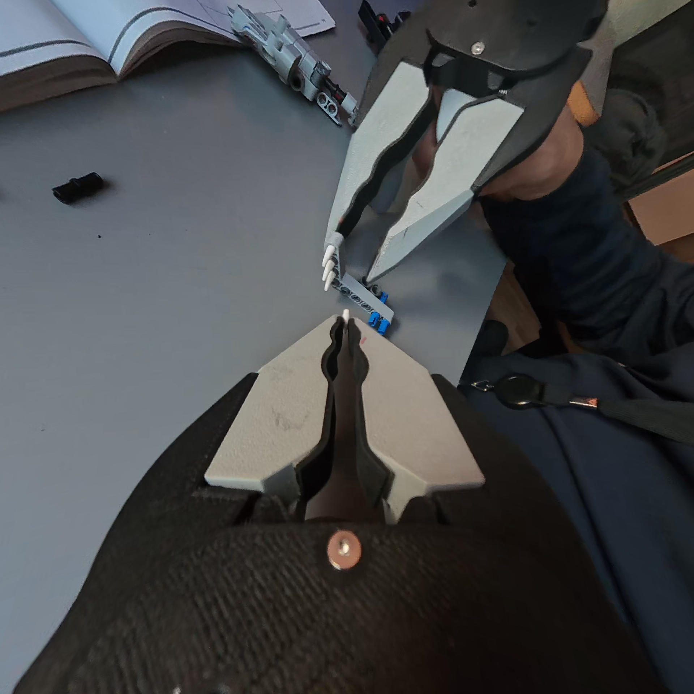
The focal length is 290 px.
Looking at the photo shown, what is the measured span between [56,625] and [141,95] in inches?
7.86

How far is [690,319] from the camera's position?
0.262 m

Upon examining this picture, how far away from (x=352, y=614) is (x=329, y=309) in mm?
135

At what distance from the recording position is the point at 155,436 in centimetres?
10.6

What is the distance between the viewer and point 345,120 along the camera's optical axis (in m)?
0.209

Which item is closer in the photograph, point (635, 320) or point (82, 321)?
point (82, 321)

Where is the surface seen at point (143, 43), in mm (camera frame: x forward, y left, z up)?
(123, 86, 128)

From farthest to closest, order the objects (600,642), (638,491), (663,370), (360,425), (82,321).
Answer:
(663,370) > (638,491) > (82,321) > (360,425) > (600,642)

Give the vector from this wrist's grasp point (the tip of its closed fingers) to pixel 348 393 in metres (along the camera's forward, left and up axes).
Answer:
(0.005, -0.001, -0.040)

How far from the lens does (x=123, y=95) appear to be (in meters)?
0.127

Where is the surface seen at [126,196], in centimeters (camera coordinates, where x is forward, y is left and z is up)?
(11.9, 9.0, 6.1)

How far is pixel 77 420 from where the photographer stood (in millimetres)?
96

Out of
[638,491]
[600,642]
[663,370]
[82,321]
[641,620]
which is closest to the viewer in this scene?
[600,642]

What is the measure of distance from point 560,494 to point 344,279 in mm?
198

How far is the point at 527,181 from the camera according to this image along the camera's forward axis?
0.658 feet

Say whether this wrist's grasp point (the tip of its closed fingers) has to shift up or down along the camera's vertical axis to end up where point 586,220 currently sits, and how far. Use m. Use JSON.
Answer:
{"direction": "up", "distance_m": 0.094}

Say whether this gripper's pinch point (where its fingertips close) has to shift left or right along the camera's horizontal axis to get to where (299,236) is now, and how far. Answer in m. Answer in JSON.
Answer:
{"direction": "left", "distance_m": 0.026}

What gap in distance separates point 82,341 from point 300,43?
0.207 m

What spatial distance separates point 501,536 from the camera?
0.055m

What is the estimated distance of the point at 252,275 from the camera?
142mm

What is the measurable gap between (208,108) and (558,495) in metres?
0.308

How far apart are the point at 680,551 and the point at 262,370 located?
0.768 feet

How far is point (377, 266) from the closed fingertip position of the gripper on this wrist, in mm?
32

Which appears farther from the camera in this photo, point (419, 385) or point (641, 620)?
point (641, 620)

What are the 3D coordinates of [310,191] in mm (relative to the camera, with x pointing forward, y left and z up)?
(175, 22, 94)

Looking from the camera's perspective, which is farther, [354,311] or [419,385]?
[354,311]

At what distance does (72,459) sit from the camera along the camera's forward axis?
0.305 ft
